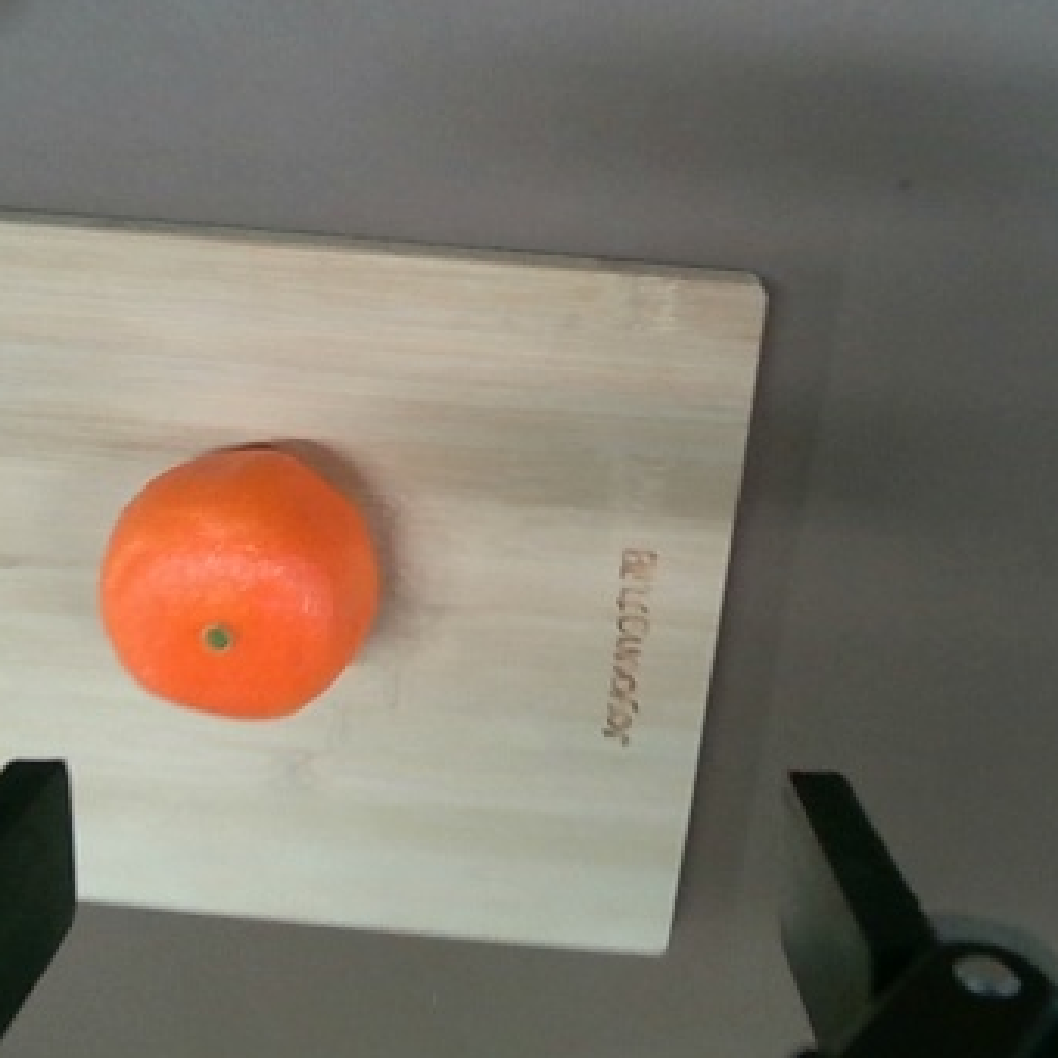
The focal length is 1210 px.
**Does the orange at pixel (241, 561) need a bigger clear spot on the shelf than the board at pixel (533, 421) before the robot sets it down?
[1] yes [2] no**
2

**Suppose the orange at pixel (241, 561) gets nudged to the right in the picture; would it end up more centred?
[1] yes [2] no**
1

